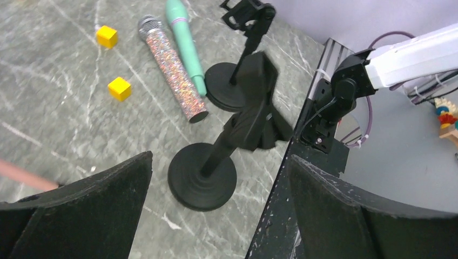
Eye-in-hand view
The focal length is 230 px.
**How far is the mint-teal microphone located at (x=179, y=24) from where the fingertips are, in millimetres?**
404

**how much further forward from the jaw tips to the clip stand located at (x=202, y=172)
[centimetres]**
9.3

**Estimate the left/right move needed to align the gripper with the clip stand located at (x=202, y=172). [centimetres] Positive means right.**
-3.4

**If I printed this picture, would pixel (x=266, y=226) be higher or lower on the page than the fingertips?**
lower

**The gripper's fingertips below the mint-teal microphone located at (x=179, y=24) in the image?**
yes

